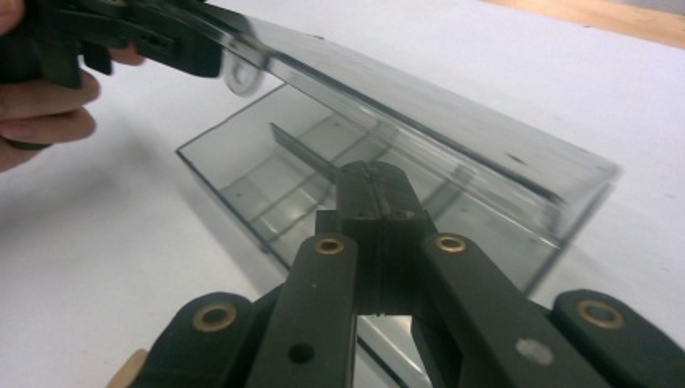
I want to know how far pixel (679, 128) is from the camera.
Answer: Around 8.6in.
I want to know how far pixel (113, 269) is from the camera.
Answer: Around 8.2in.
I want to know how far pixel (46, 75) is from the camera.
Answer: Around 6.6in.
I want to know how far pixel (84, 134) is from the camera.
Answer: Around 8.3in.
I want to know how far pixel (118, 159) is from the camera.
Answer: Around 10.8in.
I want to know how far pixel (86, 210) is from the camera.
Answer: Around 9.5in.
